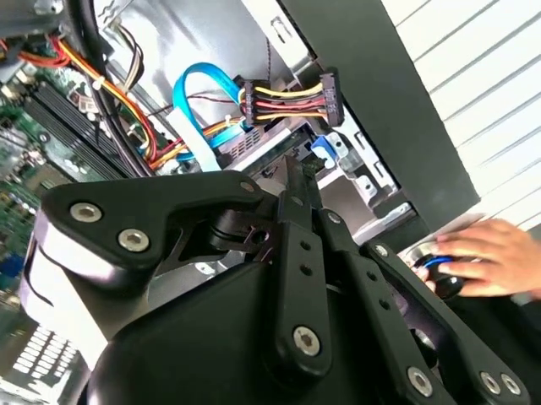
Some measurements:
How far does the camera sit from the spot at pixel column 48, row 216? ~2.6 inches
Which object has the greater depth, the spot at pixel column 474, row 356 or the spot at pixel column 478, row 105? the spot at pixel column 478, row 105
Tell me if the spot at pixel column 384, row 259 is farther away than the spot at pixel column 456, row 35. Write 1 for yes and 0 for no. 0
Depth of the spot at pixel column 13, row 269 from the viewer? ~14.5 inches
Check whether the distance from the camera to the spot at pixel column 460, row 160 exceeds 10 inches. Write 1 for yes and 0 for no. 0
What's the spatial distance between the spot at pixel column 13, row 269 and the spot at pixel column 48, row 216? ~15.5 inches
